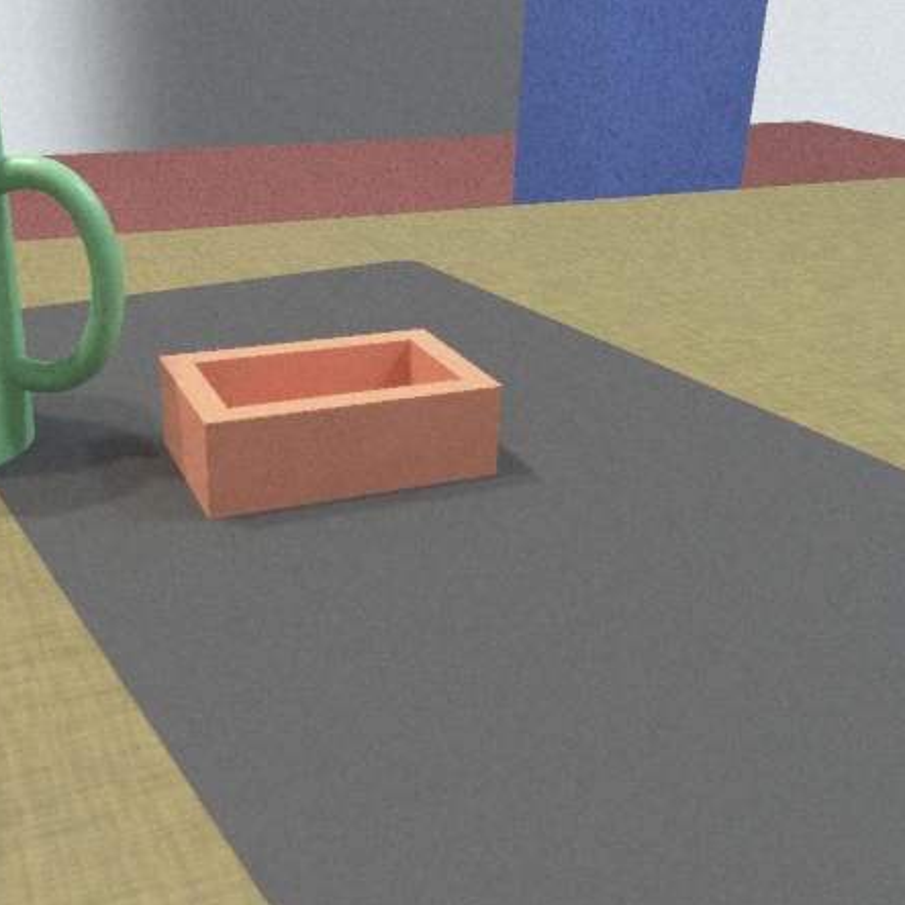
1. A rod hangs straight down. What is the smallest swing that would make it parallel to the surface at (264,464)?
0°.
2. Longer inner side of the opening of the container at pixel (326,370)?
7.5 cm.
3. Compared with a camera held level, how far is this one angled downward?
24°.
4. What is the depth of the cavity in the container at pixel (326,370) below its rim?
2.1 cm.
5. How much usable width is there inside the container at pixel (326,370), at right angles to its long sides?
4.1 cm.
